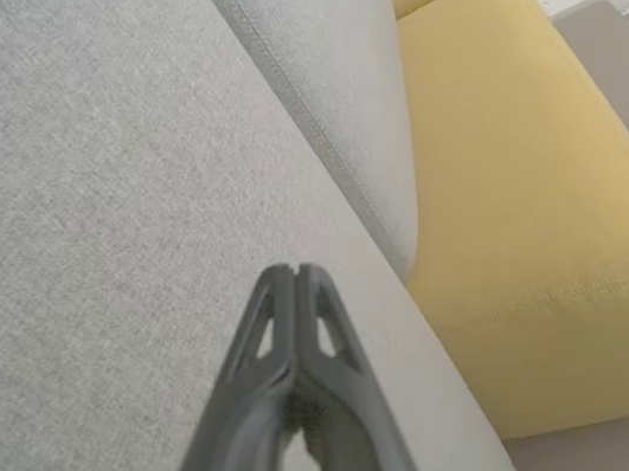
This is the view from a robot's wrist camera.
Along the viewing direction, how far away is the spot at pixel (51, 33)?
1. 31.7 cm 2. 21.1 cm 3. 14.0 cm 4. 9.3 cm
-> 2
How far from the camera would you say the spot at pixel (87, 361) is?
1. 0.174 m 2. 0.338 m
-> 1
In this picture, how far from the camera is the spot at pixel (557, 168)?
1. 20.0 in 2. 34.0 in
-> 2
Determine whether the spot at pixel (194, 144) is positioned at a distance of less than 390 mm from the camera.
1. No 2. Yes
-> 2
